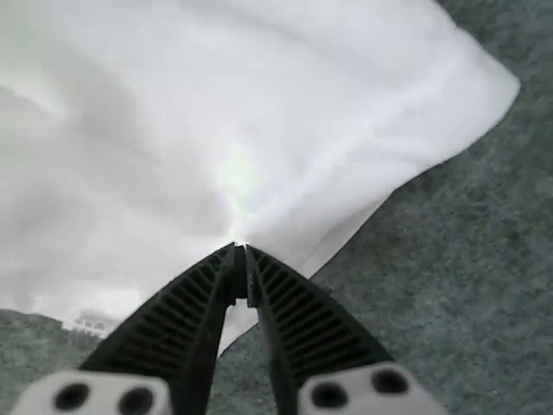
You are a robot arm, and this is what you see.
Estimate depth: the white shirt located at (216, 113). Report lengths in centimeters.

around 12.2 centimeters

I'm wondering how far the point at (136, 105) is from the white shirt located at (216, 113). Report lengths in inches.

around 1.0 inches

